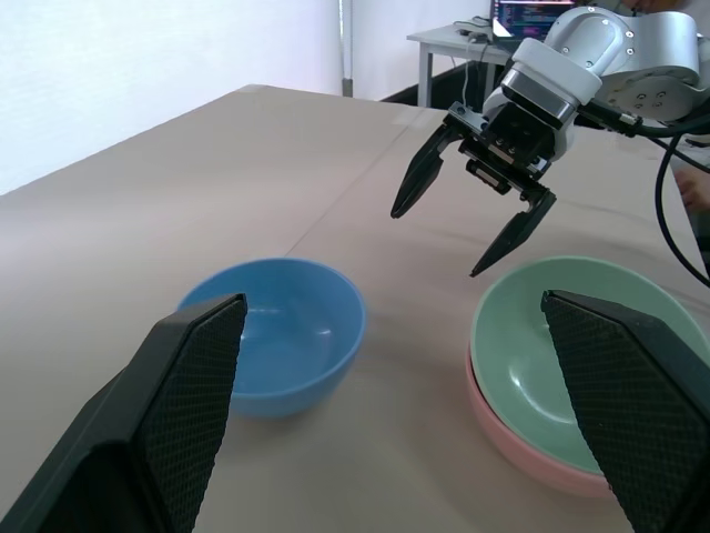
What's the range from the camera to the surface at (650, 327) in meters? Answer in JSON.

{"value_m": 0.073}

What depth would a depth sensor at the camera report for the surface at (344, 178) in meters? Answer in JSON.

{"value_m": 0.588}

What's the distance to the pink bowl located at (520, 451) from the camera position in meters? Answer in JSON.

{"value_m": 0.226}

